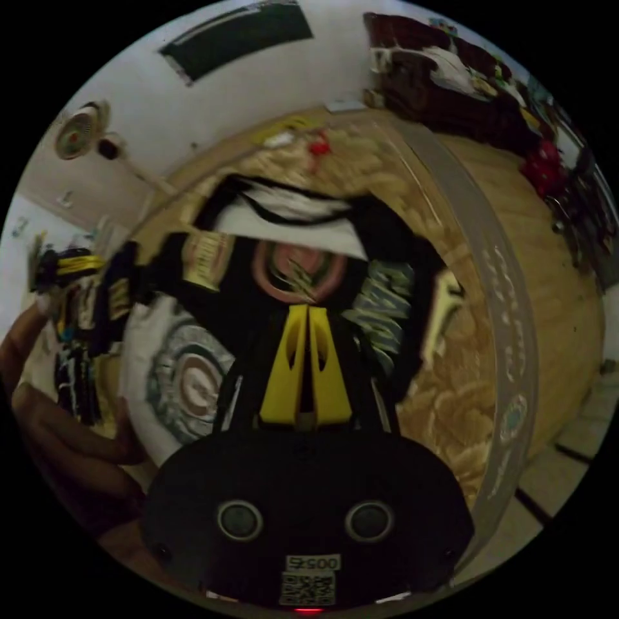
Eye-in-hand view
Input: How far are point (316,245) and point (352,253) from each other?
A) 7 inches
B) 2 inches
C) 4 inches
Output: B
Input: Is point (436,421) or point (231,342) the nearer one?
A) point (436,421)
B) point (231,342)
Output: A
Input: Tell me the distance from the viewpoint to point (316,245).
A) 10 inches
B) 1 inch
C) 3 inches
D) 5 inches
Output: A
Input: how far away is point (267,225) from the camera in this shot
A) 11 inches
B) 6 inches
Output: A
